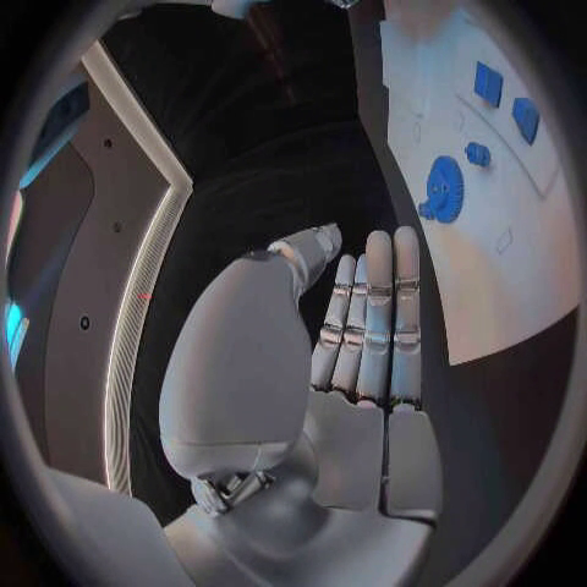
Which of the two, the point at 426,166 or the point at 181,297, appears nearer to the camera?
the point at 426,166

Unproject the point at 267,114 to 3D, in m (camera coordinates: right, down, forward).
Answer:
(-0.220, -1.107, 0.982)

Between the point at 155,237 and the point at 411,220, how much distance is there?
76.47 inches

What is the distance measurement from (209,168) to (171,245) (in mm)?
760

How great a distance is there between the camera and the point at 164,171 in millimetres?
1200

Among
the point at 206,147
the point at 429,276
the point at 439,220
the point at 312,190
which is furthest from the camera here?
the point at 206,147

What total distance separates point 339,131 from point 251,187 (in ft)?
2.396

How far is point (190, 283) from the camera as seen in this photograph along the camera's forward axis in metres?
1.124

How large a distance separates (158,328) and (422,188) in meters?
1.809

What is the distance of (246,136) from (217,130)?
0.909ft

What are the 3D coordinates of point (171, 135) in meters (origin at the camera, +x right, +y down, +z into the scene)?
(-1.207, -1.236, 1.051)

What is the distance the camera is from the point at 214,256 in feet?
3.521

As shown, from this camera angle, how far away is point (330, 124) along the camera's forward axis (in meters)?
0.991

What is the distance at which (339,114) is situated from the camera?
0.893 meters

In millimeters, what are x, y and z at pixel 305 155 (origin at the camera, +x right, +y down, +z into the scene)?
(65, -762, 997)

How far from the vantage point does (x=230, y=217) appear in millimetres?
1112

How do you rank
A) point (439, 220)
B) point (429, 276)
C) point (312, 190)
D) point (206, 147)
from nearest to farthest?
point (439, 220), point (429, 276), point (312, 190), point (206, 147)

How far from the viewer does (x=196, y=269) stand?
3.707ft

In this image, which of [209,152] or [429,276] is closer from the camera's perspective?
[429,276]

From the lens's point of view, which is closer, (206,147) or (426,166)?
(426,166)

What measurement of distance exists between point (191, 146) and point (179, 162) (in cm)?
26.4

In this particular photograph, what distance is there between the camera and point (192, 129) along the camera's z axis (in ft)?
3.416

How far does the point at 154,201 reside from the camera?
1.192 meters
